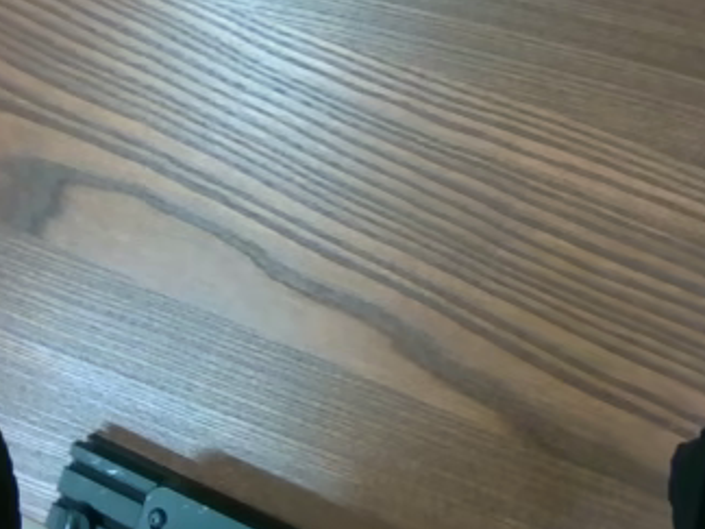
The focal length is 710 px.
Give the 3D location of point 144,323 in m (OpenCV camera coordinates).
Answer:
(-0.109, 0.030, 0.373)

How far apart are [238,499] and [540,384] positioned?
16.1 cm

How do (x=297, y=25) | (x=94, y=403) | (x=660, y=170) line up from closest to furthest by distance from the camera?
(x=660, y=170), (x=297, y=25), (x=94, y=403)

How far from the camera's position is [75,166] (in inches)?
14.93

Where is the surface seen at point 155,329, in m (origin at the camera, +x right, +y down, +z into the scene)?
(-0.102, 0.034, 0.371)

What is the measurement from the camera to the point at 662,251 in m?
0.323

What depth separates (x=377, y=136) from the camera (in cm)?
34.8

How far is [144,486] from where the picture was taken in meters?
0.352

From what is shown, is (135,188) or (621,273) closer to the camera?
(621,273)

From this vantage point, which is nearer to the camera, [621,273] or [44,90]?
[621,273]

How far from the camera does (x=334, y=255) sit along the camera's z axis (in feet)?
1.157

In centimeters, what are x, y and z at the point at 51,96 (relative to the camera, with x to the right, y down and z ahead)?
(-16.5, -9.2, 38.2)

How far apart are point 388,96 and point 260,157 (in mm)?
72

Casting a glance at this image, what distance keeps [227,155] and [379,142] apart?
80 millimetres

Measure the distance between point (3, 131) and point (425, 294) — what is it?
249 mm

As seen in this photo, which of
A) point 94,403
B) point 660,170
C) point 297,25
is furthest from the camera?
point 94,403

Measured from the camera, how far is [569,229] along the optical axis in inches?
13.04

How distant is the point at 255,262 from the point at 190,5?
14.1 cm

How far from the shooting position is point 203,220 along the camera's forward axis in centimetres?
36.6

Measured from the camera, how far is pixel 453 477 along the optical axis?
34.3 centimetres

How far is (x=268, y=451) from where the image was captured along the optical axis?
360 mm

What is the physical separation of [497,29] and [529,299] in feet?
0.430
